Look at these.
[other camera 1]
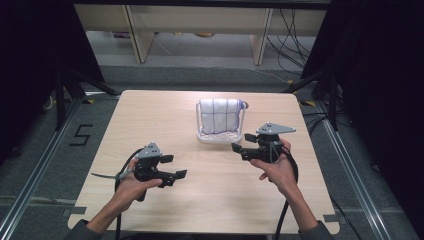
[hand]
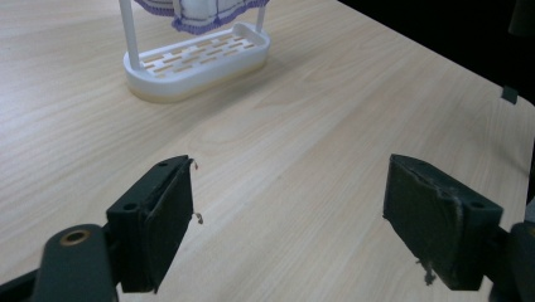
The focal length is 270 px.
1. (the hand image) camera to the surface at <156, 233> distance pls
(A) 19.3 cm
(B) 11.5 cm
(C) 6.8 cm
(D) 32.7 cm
C
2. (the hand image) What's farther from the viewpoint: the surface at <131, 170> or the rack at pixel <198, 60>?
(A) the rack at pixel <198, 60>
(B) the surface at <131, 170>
A
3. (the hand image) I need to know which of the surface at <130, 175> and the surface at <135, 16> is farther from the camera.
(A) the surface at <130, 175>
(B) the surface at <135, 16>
B
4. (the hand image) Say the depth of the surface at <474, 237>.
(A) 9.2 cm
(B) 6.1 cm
B
